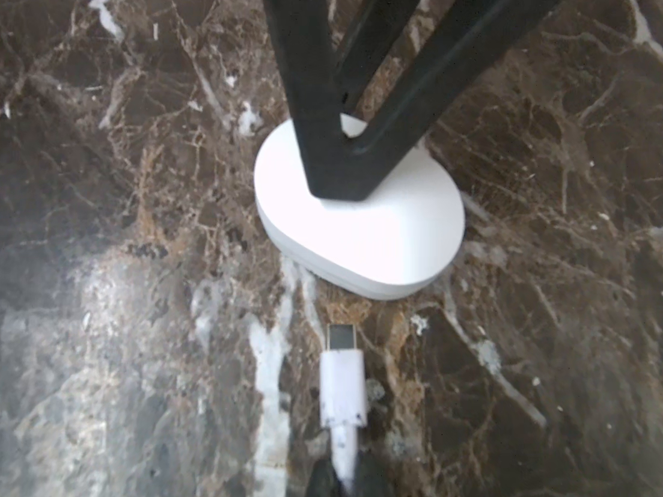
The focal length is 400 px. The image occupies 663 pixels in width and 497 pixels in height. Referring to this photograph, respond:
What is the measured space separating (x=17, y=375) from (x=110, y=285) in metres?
0.030

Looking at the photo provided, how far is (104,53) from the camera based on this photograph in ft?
0.478

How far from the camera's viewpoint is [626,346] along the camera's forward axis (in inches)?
4.98

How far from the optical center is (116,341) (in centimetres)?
11.5

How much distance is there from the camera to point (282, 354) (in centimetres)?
11.7

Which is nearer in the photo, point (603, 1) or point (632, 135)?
point (632, 135)

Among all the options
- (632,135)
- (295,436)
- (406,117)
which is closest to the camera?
(406,117)

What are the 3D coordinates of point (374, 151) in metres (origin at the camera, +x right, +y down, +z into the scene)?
(0.010, -0.020, 0.091)

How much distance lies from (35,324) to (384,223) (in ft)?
0.328

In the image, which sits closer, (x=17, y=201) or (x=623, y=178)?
(x=17, y=201)

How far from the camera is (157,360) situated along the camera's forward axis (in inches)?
4.48

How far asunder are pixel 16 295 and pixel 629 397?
183 millimetres

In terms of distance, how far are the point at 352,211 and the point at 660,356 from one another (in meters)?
0.111

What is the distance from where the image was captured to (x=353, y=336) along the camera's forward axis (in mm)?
113

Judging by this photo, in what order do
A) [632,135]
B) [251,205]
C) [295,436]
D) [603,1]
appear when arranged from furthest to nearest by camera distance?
[603,1] > [632,135] > [251,205] > [295,436]

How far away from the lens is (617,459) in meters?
0.115

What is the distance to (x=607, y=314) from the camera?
0.130m

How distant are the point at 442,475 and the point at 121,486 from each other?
0.084 m

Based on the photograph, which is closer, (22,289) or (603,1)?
(22,289)

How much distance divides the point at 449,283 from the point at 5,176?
0.466 feet

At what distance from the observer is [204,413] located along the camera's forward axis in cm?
11.0

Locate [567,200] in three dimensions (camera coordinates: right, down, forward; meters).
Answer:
(0.085, -0.016, 0.143)

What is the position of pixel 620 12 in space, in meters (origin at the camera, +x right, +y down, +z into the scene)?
(0.131, -0.100, 0.178)
